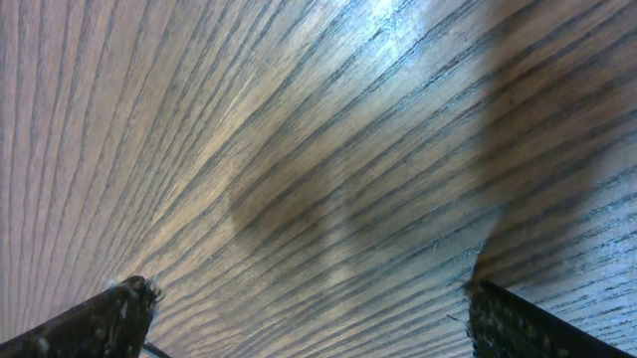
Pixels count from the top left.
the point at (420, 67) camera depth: 3.2in.
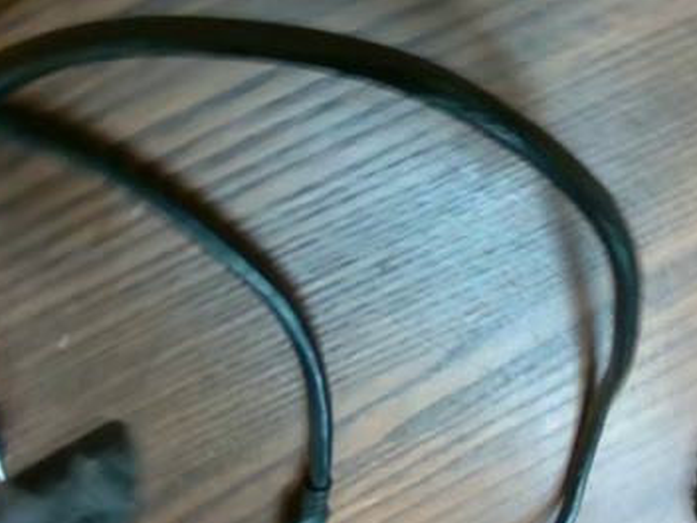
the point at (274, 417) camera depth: 5.8in.
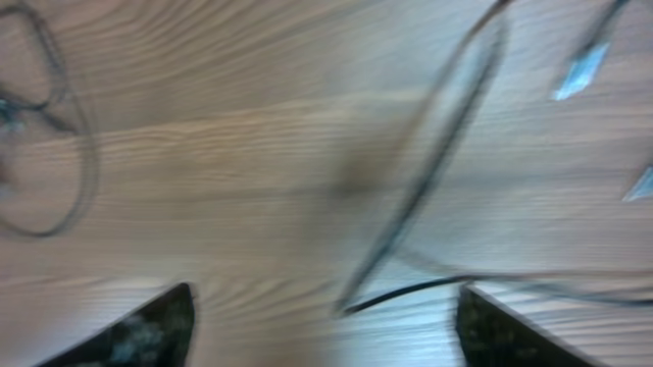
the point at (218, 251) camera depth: 13.1in.
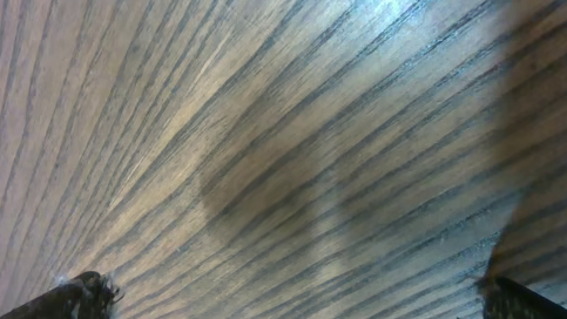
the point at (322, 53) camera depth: 3.6in.
